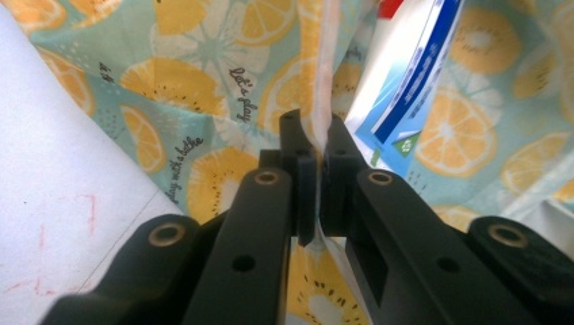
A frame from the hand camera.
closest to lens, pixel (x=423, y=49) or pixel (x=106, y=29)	pixel (x=423, y=49)
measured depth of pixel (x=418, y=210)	2.7in
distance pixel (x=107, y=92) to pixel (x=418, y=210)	6.0in
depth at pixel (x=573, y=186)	5.5in
